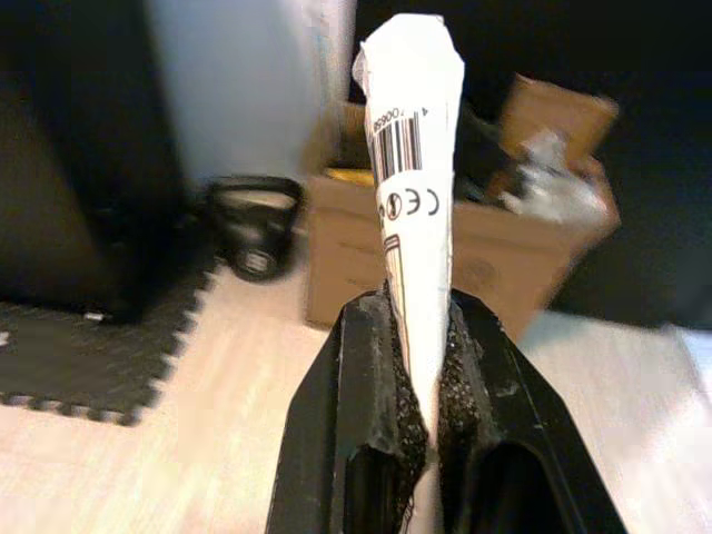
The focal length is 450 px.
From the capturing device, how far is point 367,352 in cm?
7.0

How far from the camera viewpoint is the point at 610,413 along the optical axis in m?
0.872

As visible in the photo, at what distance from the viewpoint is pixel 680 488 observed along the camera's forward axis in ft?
2.616

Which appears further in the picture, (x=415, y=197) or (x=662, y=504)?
(x=662, y=504)

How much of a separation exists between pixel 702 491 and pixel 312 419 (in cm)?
104.6

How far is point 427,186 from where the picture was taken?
0.081 meters

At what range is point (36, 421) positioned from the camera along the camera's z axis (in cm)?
77.4

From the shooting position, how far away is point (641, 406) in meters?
0.892

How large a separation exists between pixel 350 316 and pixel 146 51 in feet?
3.081

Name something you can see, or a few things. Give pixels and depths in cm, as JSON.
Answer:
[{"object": "white barcoded wrapper", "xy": [414, 189], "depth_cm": 8.0}]

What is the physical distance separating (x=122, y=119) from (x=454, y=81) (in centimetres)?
85.8

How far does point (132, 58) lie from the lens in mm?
803

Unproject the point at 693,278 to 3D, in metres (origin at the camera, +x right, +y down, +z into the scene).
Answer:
(0.684, 0.037, 0.899)

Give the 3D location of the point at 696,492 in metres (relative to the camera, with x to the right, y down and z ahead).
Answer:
(0.610, 0.413, 0.798)

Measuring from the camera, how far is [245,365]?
0.862 meters

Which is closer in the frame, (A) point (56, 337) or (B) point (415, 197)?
(B) point (415, 197)

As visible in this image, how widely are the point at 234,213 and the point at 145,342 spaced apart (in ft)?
0.998
